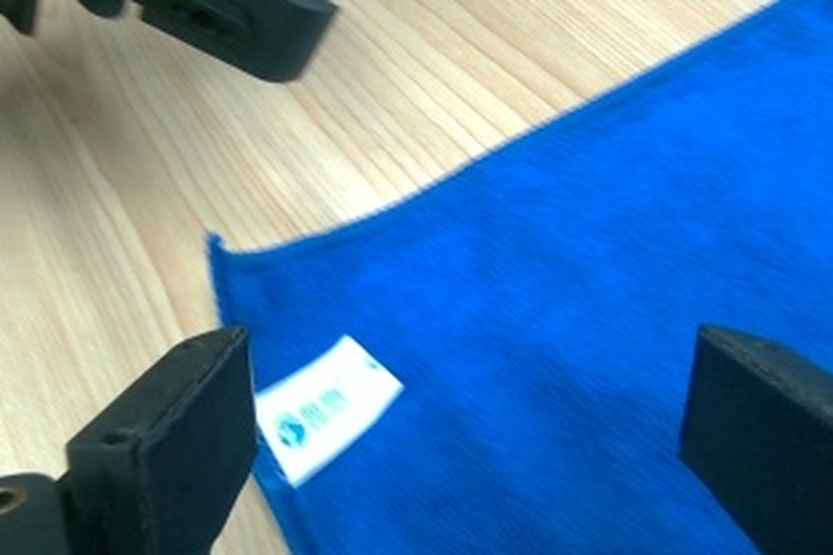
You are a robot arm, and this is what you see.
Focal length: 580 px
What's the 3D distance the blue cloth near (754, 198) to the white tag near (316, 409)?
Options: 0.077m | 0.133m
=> 0.133m
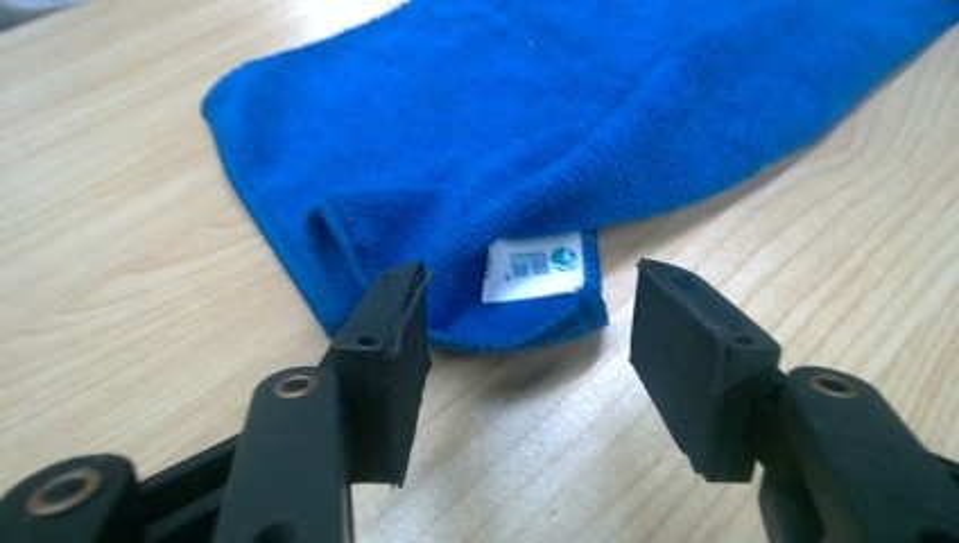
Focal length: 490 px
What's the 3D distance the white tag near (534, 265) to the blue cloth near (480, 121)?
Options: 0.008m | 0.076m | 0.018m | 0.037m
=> 0.076m
